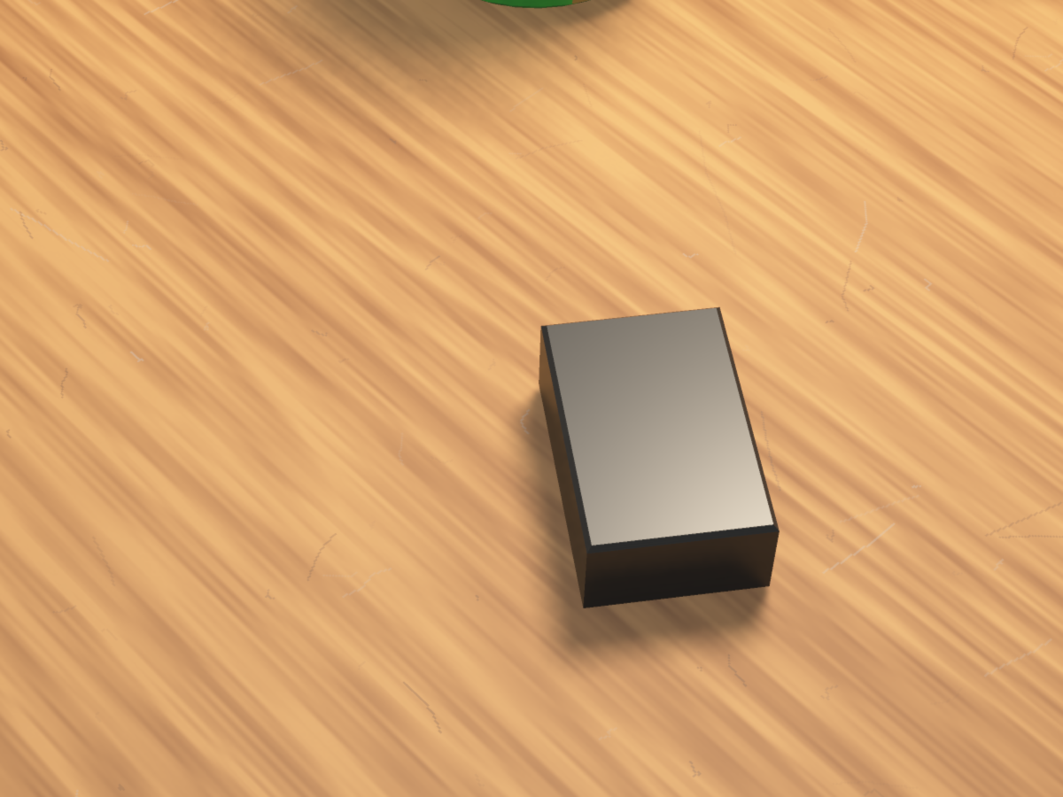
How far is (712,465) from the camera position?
46.7 centimetres

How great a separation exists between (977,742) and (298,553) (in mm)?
142

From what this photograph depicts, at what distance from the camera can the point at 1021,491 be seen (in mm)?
492

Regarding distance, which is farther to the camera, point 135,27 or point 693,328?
point 135,27

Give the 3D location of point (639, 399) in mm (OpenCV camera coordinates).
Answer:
(22, 0, 477)

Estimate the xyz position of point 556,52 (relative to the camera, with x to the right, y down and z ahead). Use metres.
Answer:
(0.006, -0.085, 0.572)

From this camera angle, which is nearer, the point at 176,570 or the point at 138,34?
the point at 176,570

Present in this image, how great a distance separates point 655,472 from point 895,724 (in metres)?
0.069

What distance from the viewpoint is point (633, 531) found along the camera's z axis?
0.457 m

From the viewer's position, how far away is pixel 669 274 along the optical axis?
52.8 centimetres

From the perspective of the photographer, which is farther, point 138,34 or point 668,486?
point 138,34

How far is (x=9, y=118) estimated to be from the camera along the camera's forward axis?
0.554 meters

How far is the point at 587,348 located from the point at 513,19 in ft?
0.416

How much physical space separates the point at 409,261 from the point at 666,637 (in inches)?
4.50

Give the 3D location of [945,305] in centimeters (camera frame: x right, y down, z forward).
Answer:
(9.4, -2.1, 52.4)

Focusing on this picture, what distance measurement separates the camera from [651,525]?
458 millimetres

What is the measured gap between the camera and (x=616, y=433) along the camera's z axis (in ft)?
1.548

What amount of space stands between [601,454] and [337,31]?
0.527 feet

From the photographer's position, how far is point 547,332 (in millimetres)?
488

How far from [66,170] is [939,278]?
0.204m

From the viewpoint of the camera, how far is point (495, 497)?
48.8 cm
